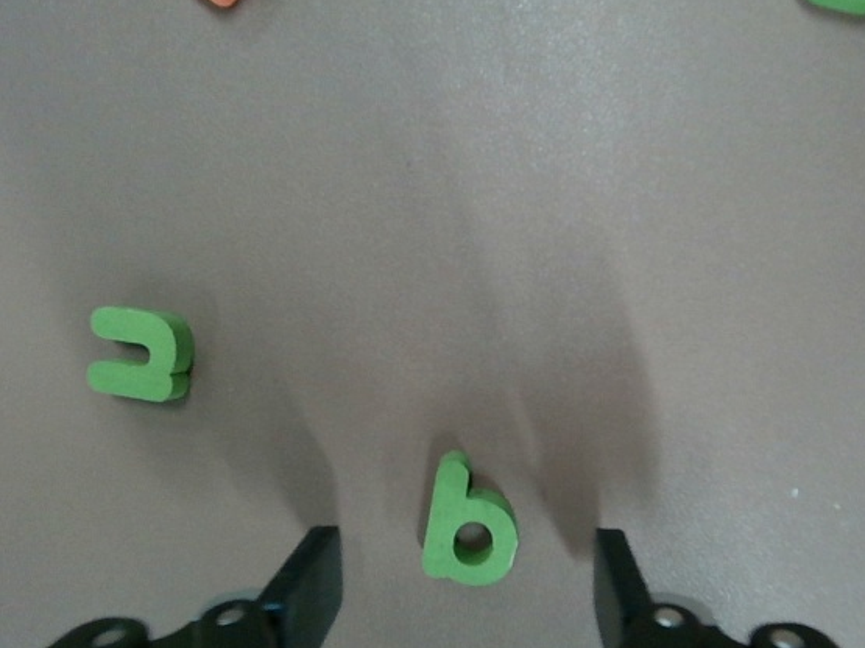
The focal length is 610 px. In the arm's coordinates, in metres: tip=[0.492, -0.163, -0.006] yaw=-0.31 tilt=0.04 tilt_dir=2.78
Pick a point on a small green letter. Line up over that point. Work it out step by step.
Small green letter: pixel (458, 505)
Spot straight below the gripper: (465, 577)
Error right in the picture ≈ -0.001 m
Error up in the picture ≈ 0.023 m
Picture right, in the arm's axes = (cos(yaw), sin(yaw)) = (cos(-0.31), sin(-0.31)) = (0.952, -0.305)
Picture up, in the arm's axes = (-sin(yaw), cos(yaw)) = (0.305, 0.952)
Move = error right × picture right + error up × picture up = -0.001 × (0.952, -0.305) + 0.023 × (0.305, 0.952) = (0.006, 0.022) m
New position = tip + move = (0.492, -0.163) + (0.006, 0.022) = (0.498, -0.141) m
Length of the move = √(0.006² + 0.022²) = 0.023 m
Lined up before the move (within 0.02 m)? 0.023 ≥ 0.02, so no
